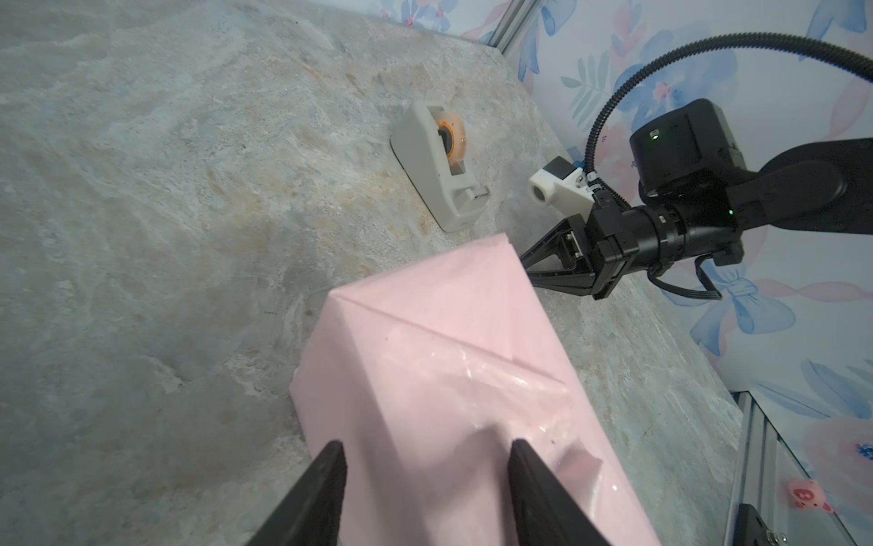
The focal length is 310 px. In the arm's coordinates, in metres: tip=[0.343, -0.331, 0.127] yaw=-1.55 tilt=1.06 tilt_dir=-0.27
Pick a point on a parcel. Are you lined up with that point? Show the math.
Parcel: at (449, 378)
Going straight down, the gripper lands at: (431, 450)
Error right in the picture ~ -0.001 m
Error up in the picture ~ 0.017 m
Picture right, in the arm's axes = (cos(yaw), sin(yaw)) = (cos(-1.55), sin(-1.55)) = (0.021, -1.000)
Picture up, in the arm's axes = (-sin(yaw), cos(yaw)) = (1.000, 0.021)
Move = error right * picture right + error up * picture up = -0.001 * (0.021, -1.000) + 0.017 * (1.000, 0.021) = (0.017, 0.001) m
Target = tip + move = (0.343, -0.331) + (0.017, 0.001) = (0.360, -0.330) m
Distance to move = sqrt(0.017**2 + 0.001**2) = 0.017 m
Lined up (within 0.02 m)? 0.017 < 0.02, so yes
